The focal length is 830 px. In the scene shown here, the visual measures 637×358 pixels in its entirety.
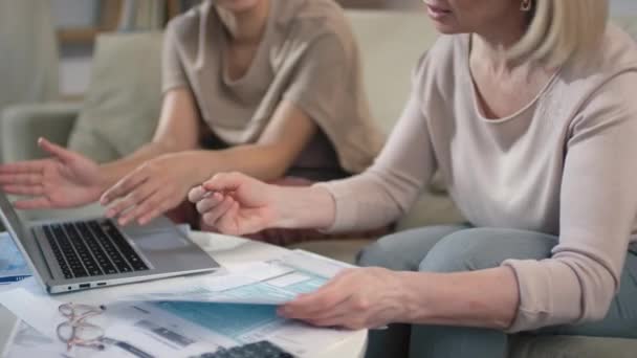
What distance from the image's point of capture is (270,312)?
0.91 m

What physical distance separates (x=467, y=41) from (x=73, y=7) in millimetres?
2489

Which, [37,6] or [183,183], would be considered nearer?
[183,183]

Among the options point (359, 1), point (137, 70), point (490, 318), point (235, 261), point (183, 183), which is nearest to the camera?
point (490, 318)

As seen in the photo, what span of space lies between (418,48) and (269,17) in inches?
17.2

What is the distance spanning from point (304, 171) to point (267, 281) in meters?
0.74

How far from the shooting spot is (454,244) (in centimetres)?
105

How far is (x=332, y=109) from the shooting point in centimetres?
164

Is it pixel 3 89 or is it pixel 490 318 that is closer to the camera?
pixel 490 318

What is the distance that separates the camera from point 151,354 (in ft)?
2.66

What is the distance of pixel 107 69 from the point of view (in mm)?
2127

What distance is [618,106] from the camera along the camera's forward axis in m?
1.00

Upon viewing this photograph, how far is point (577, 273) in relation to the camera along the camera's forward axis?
3.12ft

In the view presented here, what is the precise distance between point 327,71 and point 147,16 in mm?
1866

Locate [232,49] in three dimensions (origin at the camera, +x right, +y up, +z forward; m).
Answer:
(-0.18, 0.28, 1.77)

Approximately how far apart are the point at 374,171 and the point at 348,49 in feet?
1.31

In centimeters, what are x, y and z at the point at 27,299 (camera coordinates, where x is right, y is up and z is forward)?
(-34, -14, 96)

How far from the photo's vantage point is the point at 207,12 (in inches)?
69.5

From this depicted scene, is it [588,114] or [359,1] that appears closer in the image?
[588,114]

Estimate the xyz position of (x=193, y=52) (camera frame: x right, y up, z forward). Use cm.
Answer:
(-27, 27, 178)

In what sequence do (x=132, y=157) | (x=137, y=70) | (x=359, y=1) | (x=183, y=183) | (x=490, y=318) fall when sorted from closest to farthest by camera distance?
(x=490, y=318)
(x=183, y=183)
(x=132, y=157)
(x=137, y=70)
(x=359, y=1)

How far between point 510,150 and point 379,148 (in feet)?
1.97

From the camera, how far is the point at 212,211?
3.69 ft
